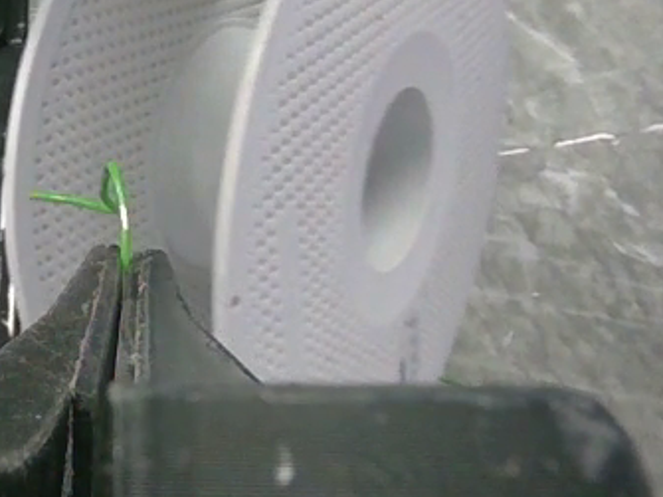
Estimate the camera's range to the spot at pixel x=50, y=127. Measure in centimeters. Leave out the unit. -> 20.5
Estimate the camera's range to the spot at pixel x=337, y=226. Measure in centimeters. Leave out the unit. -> 22.0
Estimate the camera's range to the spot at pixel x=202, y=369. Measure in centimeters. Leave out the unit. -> 9.1
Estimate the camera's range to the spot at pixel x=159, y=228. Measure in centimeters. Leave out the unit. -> 25.4
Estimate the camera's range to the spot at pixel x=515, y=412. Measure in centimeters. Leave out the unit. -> 3.6
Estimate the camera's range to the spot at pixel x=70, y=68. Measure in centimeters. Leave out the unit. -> 20.7
